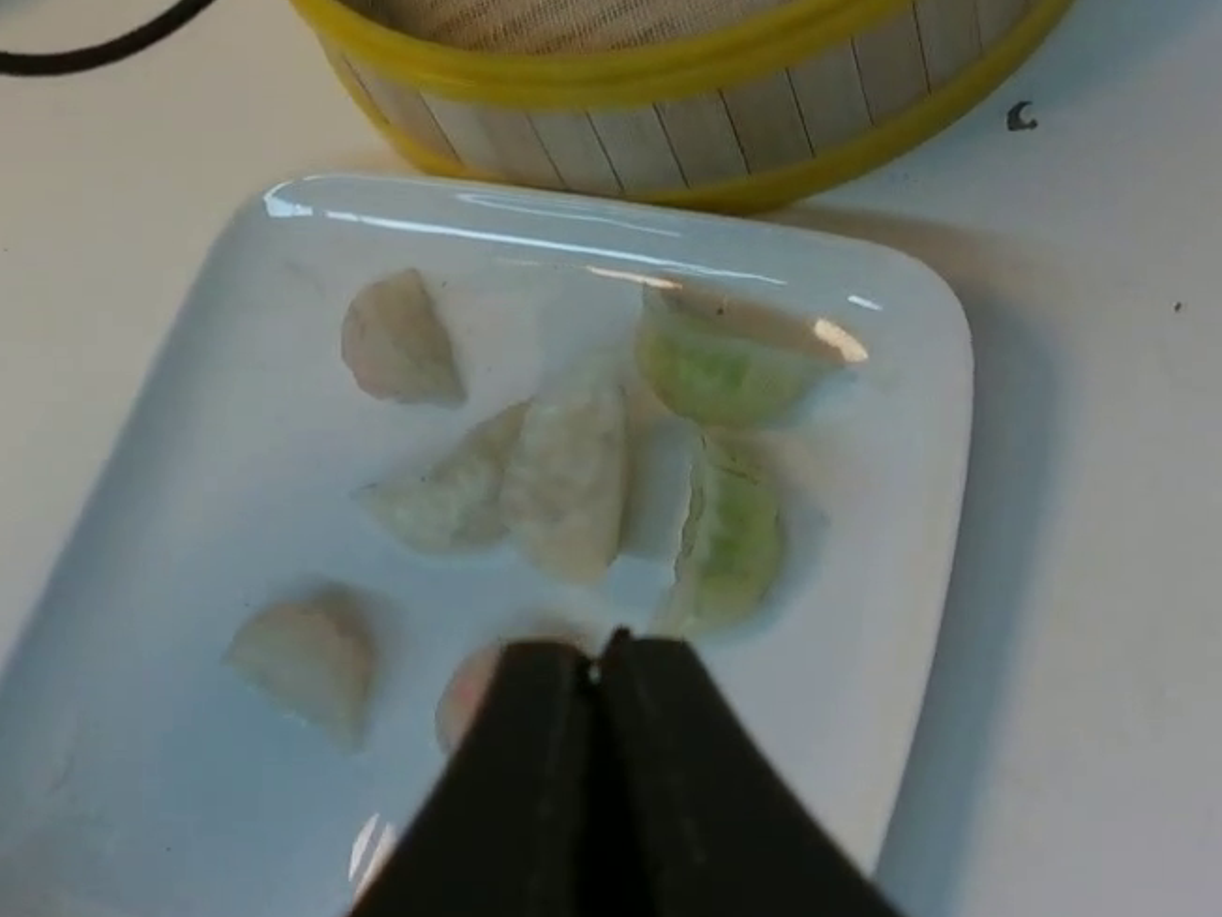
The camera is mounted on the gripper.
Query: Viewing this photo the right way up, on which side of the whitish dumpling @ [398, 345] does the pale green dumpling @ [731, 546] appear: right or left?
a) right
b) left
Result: a
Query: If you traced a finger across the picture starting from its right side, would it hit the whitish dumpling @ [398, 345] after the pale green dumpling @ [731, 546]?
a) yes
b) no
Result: a
